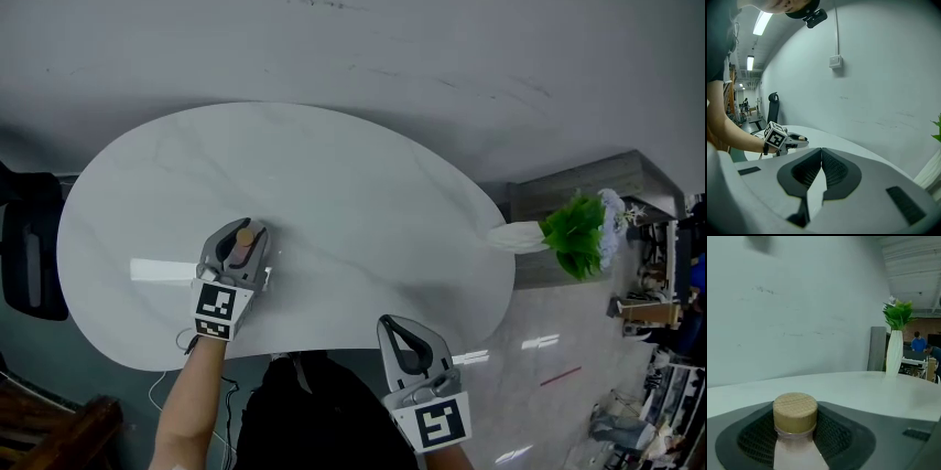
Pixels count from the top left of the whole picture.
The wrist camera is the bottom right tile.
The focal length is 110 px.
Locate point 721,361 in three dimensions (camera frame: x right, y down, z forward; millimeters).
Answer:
(-283, 28, 224)

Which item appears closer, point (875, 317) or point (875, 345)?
point (875, 345)

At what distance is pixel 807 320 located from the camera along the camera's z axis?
44.5 centimetres

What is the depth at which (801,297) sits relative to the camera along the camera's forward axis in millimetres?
407

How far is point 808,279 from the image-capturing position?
0.42 m

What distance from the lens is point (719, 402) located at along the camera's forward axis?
0.466 ft

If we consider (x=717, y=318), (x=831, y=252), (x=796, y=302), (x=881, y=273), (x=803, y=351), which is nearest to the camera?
(x=717, y=318)

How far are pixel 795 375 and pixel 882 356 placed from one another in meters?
0.78

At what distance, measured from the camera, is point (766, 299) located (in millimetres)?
303

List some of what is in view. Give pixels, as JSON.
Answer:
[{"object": "bottle", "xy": [797, 463]}]

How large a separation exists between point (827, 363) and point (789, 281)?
0.41m

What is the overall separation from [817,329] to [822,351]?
0.367 ft

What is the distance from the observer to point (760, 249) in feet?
0.81

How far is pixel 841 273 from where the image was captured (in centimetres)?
59.3

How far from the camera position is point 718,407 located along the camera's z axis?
0.13m

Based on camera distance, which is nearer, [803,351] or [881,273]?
[803,351]

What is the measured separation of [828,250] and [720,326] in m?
0.67

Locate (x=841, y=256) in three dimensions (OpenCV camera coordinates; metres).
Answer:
(0.147, -0.601, 0.589)
